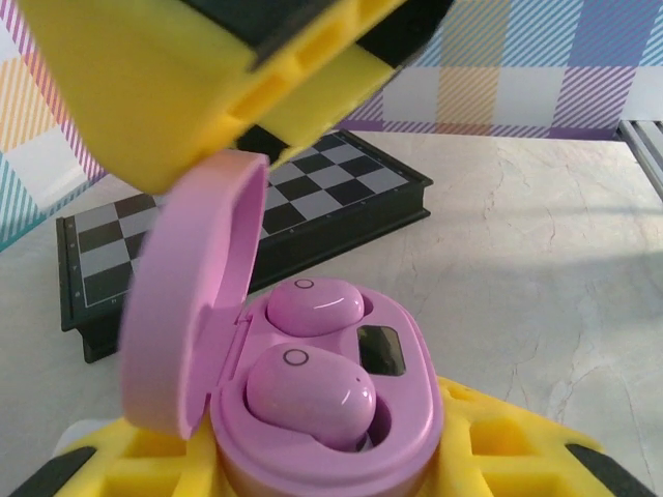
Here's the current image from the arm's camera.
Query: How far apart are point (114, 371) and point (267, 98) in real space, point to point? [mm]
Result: Somewhere around 325 mm.
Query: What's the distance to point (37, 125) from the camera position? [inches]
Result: I'd say 20.6 in.
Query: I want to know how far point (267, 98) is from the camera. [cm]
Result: Approximately 6.3 cm.
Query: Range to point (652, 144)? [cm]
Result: Maybe 53.0 cm.
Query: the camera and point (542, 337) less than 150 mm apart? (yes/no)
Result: No.
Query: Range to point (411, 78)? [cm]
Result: It's 64.2 cm away.
